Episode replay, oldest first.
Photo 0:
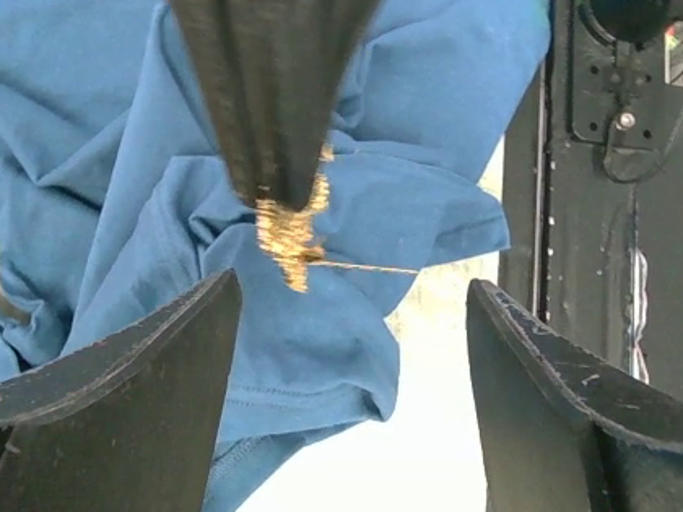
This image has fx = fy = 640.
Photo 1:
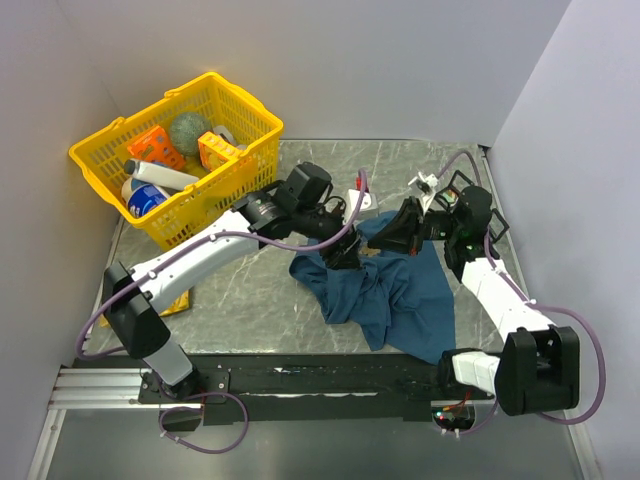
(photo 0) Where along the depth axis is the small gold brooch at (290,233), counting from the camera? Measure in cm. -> Looks like 13.5 centimetres.
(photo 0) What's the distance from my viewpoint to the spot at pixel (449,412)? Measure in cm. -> About 39.5 centimetres from the camera.
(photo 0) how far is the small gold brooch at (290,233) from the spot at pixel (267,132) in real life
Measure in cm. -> Looks like 2.6 centimetres.
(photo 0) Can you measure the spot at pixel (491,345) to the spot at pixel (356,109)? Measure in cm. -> Close to 28.7 centimetres.
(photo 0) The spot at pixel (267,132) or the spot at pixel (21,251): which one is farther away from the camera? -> The spot at pixel (21,251) is further away.
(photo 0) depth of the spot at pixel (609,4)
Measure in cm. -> 39.2 centimetres, roughly.
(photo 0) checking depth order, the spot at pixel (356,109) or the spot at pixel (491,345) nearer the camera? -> Pretty sure it's the spot at pixel (491,345).
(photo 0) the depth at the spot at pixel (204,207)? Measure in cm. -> That's 28.0 centimetres.
